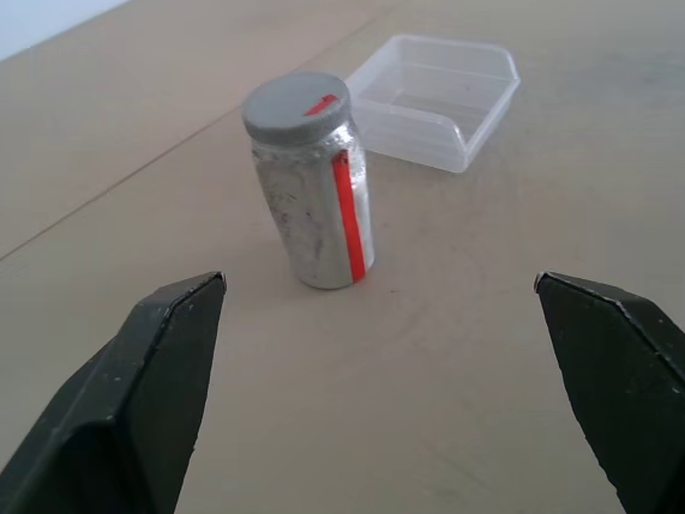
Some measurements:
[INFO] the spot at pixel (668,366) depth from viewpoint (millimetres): 65
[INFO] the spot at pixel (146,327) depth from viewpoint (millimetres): 71
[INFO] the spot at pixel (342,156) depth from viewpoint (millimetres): 220
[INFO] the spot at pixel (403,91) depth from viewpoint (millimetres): 396
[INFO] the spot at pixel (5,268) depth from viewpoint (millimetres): 335
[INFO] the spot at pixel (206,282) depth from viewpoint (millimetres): 92
